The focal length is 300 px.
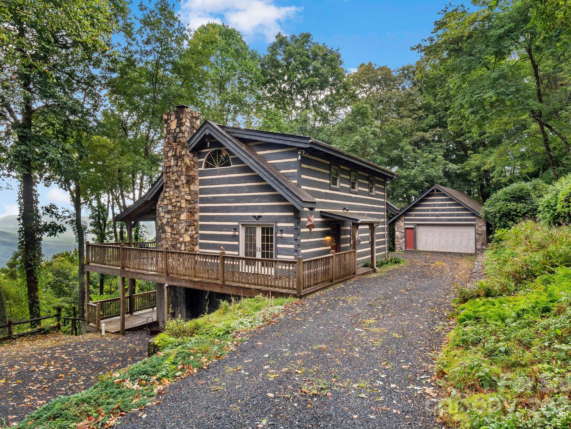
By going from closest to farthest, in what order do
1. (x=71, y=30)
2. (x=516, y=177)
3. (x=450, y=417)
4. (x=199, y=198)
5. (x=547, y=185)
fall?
(x=450, y=417) < (x=71, y=30) < (x=199, y=198) < (x=547, y=185) < (x=516, y=177)

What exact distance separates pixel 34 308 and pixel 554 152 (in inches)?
1420

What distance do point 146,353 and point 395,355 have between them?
367 inches

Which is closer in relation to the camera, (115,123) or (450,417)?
(450,417)

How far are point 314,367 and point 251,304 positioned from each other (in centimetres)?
429

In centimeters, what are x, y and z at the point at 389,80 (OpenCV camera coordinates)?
(1160, -1497, 3395)

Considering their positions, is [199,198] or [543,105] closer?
[199,198]

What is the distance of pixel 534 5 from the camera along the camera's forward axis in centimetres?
803

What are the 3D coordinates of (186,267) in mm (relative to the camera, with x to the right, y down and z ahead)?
(-3920, 2067, 11767)

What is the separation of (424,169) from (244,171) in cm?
2020

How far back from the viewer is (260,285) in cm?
1019

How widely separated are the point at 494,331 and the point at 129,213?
16145 millimetres

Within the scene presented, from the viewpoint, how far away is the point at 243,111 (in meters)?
27.5

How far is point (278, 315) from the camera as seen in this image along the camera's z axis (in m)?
7.80

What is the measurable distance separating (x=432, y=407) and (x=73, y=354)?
12.2 metres

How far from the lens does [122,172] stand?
793 inches

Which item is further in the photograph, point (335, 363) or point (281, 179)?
point (281, 179)

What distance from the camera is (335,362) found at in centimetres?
498

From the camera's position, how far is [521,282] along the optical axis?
23.8ft

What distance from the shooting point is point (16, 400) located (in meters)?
7.06

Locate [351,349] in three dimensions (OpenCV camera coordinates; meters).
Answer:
(1.19, 2.45, 5.49)

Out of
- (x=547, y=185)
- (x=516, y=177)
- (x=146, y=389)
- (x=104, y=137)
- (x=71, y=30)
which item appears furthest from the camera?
(x=516, y=177)

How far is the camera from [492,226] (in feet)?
70.2
